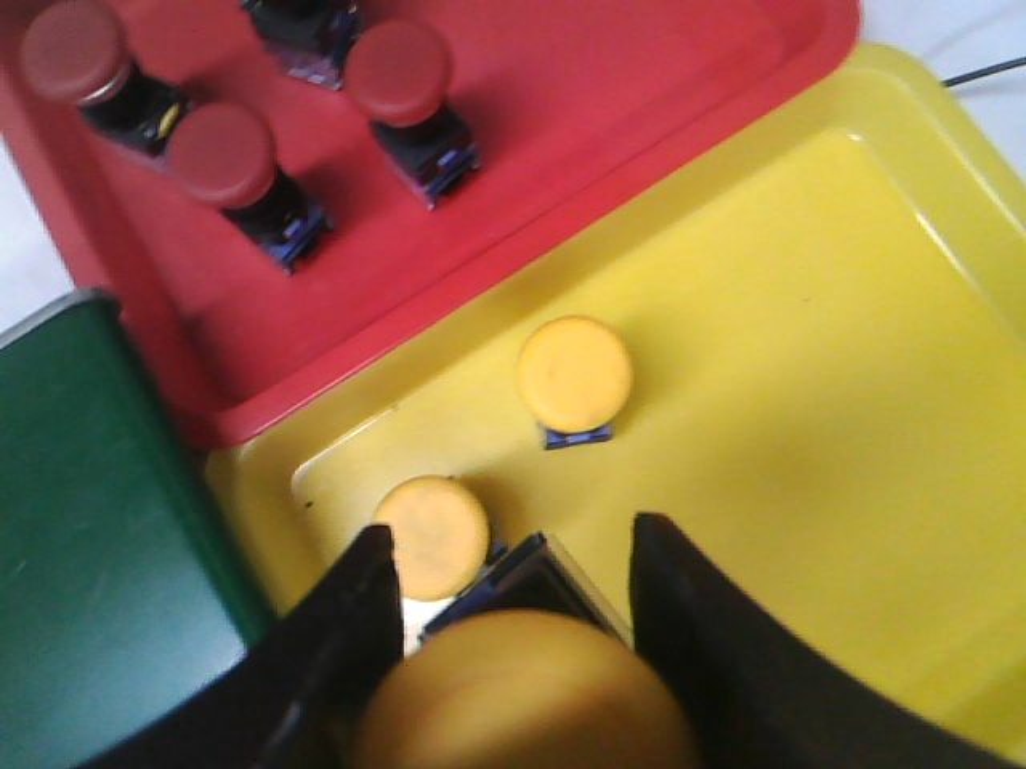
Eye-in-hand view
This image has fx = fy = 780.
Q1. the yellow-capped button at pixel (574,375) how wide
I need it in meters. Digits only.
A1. 0.038

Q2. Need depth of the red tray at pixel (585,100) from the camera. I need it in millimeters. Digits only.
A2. 357

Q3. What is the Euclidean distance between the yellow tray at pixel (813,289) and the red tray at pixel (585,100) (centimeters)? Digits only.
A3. 13.1

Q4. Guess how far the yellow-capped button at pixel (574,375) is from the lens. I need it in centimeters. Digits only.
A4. 25.2

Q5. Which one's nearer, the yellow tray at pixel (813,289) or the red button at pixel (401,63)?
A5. red button

